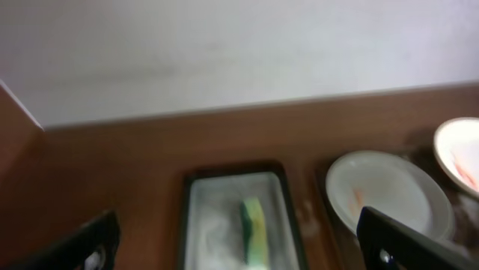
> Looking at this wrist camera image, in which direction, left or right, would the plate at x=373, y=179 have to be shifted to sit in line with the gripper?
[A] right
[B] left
B
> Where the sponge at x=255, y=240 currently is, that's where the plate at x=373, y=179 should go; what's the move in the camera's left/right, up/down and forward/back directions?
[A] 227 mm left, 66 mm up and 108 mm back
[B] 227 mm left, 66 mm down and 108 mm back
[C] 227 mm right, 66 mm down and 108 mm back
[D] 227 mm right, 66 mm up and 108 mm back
B
